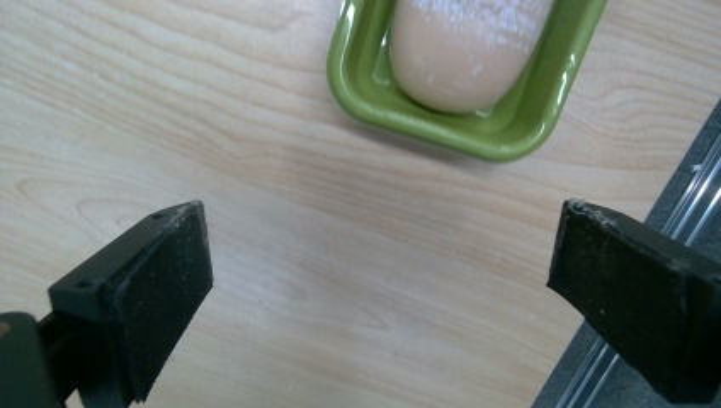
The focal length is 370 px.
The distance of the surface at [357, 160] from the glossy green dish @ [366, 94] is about 0.044 meters.
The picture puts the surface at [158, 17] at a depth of 0.168 meters.
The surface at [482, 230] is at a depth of 0.191 meters.
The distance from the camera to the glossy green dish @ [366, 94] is 0.145 meters.
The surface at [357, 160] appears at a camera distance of 0.183 meters.
